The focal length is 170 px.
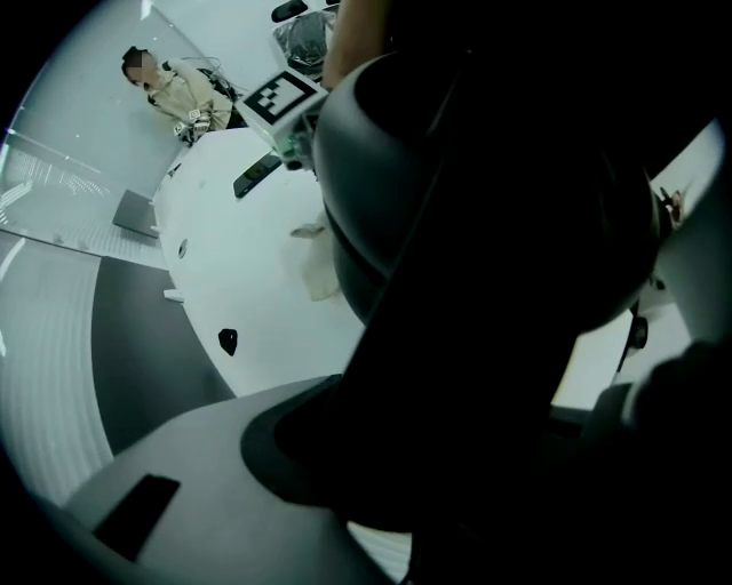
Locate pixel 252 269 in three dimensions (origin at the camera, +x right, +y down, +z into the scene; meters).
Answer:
(-0.220, -0.045, 0.295)

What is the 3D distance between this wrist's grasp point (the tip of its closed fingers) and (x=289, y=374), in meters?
0.209

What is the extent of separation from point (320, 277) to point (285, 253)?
87 mm

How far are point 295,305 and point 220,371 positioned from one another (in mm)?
251

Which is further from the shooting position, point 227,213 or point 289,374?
point 227,213

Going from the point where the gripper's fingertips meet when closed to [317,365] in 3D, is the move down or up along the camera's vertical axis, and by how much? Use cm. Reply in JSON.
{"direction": "down", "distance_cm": 5.7}

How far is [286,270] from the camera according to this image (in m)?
0.278

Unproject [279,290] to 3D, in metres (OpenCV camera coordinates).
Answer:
(-0.147, -0.003, 0.275)

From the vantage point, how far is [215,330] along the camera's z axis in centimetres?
30.0

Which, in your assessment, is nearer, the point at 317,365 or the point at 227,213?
the point at 317,365

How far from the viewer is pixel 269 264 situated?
287 mm

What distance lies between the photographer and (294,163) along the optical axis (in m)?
0.159

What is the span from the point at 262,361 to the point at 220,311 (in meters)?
0.158

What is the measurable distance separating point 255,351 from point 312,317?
13.7 cm

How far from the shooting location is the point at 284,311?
0.268 m

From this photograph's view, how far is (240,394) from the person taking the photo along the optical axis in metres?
0.268

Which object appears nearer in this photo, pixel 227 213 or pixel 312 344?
pixel 312 344

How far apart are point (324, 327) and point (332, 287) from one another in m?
0.061

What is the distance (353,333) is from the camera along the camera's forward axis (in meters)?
0.239

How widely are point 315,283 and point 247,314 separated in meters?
0.153

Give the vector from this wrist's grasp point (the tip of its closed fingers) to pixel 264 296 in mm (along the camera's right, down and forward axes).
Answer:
(-188, -46, 170)

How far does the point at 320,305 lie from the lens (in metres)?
0.256

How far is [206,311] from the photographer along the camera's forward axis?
1.031ft

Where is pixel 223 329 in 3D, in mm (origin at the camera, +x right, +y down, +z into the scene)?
(-295, 77, 293)
